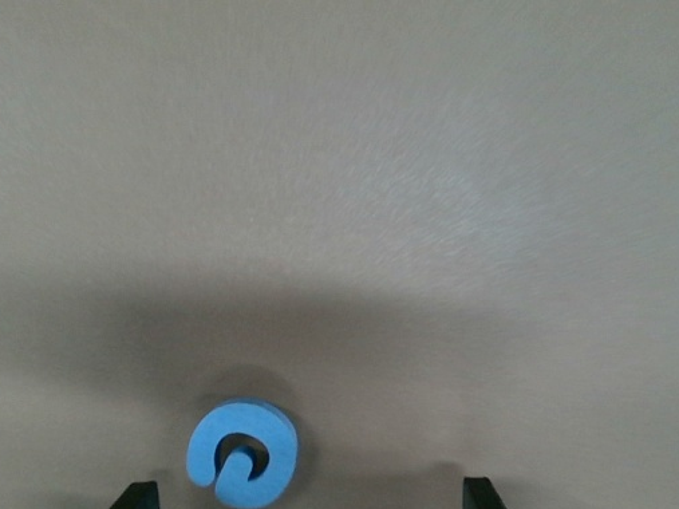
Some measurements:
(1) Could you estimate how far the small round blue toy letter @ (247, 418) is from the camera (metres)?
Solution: Approximately 0.146 metres.
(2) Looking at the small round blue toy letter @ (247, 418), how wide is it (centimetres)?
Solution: Approximately 3.0 centimetres.
